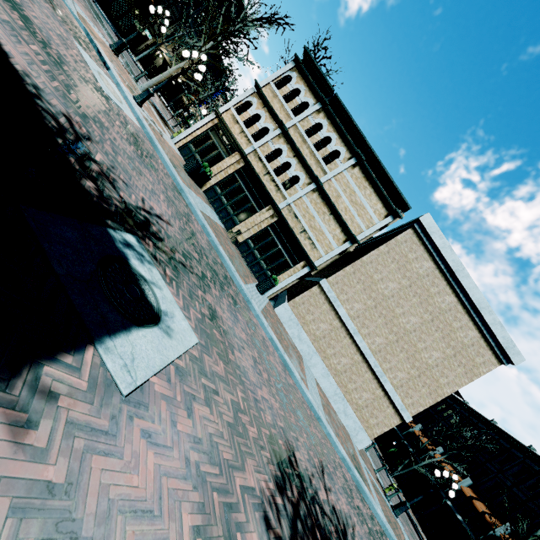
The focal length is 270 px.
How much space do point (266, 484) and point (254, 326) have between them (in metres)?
5.37

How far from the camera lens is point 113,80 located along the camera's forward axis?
10703 millimetres

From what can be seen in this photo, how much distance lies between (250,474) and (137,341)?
7.76ft

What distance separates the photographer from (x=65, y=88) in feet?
17.7

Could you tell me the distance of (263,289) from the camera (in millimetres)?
13805

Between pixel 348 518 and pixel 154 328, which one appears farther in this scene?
pixel 348 518

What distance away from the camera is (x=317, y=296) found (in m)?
15.9

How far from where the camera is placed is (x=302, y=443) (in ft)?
21.6

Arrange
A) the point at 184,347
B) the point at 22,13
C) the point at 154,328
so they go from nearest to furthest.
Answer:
the point at 154,328 → the point at 184,347 → the point at 22,13

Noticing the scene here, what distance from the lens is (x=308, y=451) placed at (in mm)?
6629

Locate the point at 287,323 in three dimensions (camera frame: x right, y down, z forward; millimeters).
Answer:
(1018, 3153, 15891)

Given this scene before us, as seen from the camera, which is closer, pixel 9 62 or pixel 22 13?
pixel 9 62

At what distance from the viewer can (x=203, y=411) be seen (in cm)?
344

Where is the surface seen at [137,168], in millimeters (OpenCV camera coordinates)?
(-3387, -2608, 6926)

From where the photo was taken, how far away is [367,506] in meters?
9.39

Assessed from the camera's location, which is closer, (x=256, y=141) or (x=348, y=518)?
(x=348, y=518)

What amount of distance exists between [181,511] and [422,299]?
16324mm

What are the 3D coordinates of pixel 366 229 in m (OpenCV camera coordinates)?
(5.64, -2.34, 15.77)

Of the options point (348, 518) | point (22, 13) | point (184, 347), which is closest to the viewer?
point (184, 347)

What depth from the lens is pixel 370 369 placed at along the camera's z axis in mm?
15625

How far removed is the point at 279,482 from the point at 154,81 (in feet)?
66.2

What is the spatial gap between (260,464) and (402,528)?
15.0 metres

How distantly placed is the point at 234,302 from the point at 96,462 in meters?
6.55
